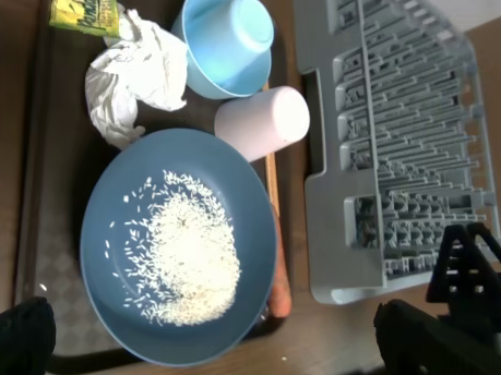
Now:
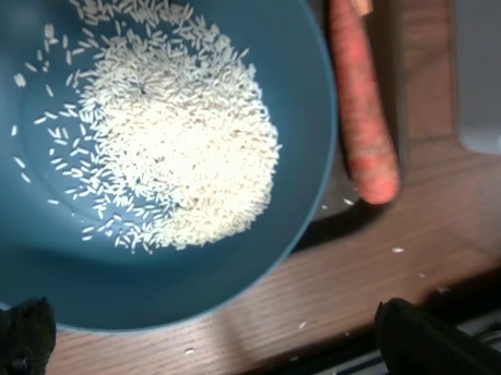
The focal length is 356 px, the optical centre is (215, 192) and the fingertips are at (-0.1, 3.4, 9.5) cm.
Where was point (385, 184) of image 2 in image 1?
[286, 304]
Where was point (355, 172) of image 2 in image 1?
[271, 296]
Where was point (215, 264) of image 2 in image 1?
[199, 338]
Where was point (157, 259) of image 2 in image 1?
[165, 330]
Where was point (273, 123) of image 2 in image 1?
[237, 258]
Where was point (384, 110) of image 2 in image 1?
[286, 264]
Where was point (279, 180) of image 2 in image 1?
[239, 289]
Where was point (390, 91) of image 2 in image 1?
[287, 256]
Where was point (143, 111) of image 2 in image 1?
[181, 233]
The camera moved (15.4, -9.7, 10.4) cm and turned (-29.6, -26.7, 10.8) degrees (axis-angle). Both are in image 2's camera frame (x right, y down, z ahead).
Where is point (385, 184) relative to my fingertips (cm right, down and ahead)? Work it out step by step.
Match in image 1: (286, 304)
Lens distortion: small
Without the rotation = (286, 304) rotated by (29.6, 26.7, -10.8) degrees = (499, 79)
Disparity in x = 499 - 385 = 114 px
Pixels from centre = 499 - 215 = 284 px
Depth = (focal length * move right - pixels from centre * move ahead) / disparity = (356 * 15.4 - 284 * 10.4) / 114 = (5482.4 - 2953.6) / 114 = 2528.8 / 114 = 22.2 cm
Right of the camera = (x - centre x) * depth / focal length = (385 - 215) * 22.2 / 356 = 10.6 cm
Down from the camera = (y - centre y) * depth / focal length = (184 - 192) * 22.2 / 356 = -0.5 cm
From the fingertips = (right, down, depth) - fingertips = (10.6, -0.5, 22.2) - (-0.1, 3.4, 9.5) = (10.7, -3.9, 12.7) cm
Between the fingers? no
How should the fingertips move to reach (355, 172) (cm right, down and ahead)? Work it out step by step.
Match in image 1: (271, 296)
Lens distortion: small
Without the rotation = (271, 296) rotated by (29.6, 26.7, -10.8) degrees = (477, 73)
Disparity in x = 477 - 355 = 122 px
Pixels from centre = 477 - 215 = 262 px
Depth = (focal length * move right - pixels from centre * move ahead) / disparity = (356 * 15.4 - 262 * 10.4) / 122 = (5482.4 - 2724.8) / 122 = 2757.6 / 122 = 22.6 cm
Right of the camera = (x - centre x) * depth / focal length = (355 - 215) * 22.6 / 356 = 8.9 cm
Down from the camera = (y - centre y) * depth / focal length = (172 - 192) * 22.6 / 356 = -1.3 cm
From the fingertips = (right, down, depth) - fingertips = (8.9, -1.3, 22.6) - (-0.1, 3.4, 9.5) = (9.0, -4.7, 13.1) cm
Between the fingers? no
